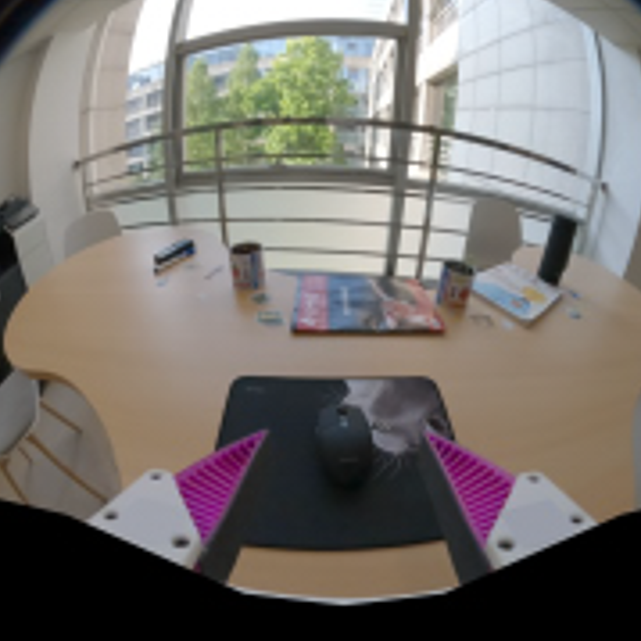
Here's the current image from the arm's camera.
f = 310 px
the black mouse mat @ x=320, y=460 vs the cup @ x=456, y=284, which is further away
The cup lies farther out.
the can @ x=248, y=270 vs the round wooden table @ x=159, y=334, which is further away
The can lies farther out.
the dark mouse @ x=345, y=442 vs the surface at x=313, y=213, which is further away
The surface at x=313, y=213 lies farther out.
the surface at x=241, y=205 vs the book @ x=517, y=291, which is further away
The surface at x=241, y=205 lies farther out.
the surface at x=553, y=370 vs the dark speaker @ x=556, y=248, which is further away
The dark speaker @ x=556, y=248 lies farther out.
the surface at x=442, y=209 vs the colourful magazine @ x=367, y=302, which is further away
The surface at x=442, y=209 lies farther out.
